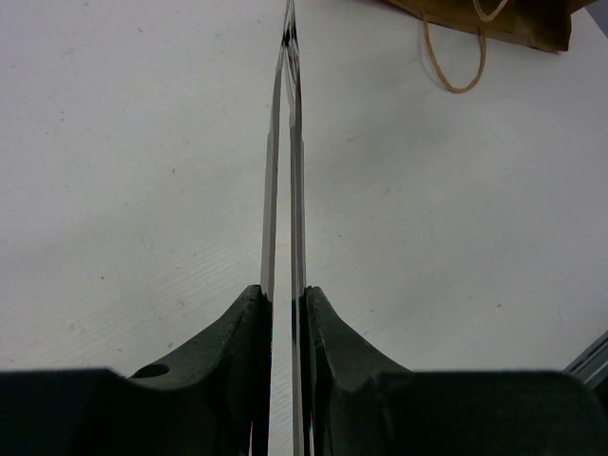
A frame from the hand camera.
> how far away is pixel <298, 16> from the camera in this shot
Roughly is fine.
14 in or so.
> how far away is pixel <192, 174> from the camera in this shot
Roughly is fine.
12 in or so.
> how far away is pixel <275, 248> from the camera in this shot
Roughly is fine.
12 in or so.
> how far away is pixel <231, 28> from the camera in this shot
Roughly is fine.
14 in or so.
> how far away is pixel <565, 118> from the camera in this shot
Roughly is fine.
16 in or so.
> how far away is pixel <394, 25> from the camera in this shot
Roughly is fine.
15 in or so.
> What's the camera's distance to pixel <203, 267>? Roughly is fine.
Roughly 11 in from the viewpoint.
